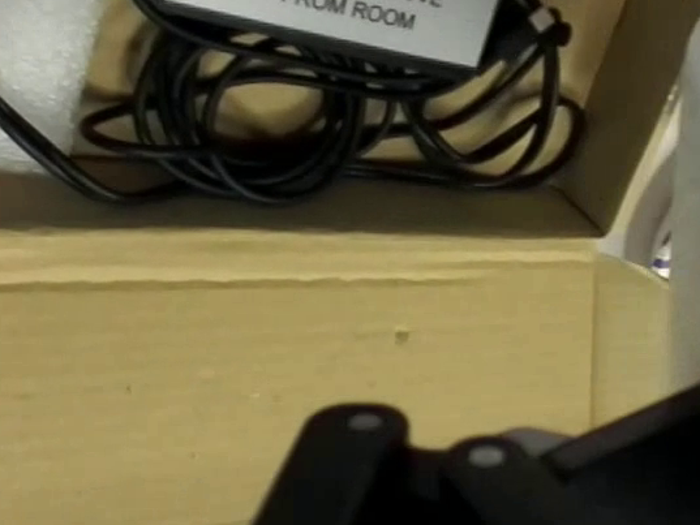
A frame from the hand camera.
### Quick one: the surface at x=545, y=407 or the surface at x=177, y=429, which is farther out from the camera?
surface at x=545, y=407

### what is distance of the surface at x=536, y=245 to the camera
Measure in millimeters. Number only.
375

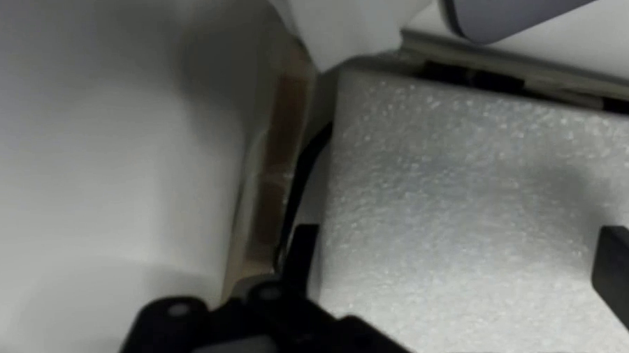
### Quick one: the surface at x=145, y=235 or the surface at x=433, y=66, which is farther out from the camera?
surface at x=145, y=235

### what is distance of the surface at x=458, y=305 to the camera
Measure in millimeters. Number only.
165

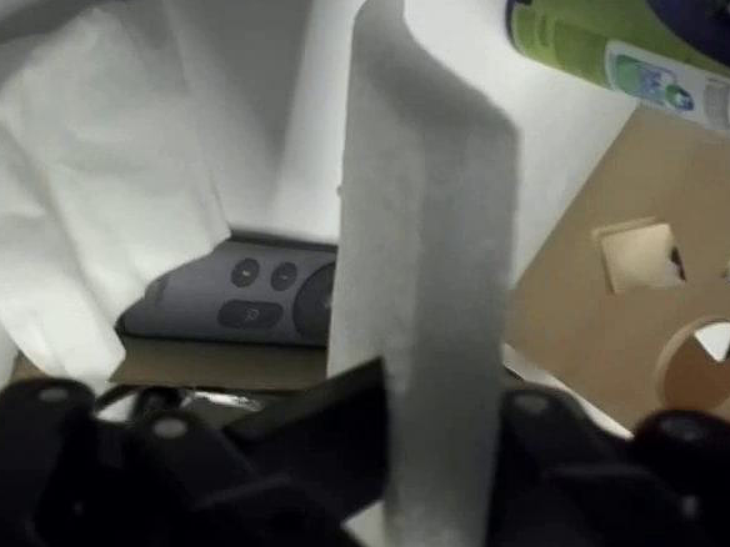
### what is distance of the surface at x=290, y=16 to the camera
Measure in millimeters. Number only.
335

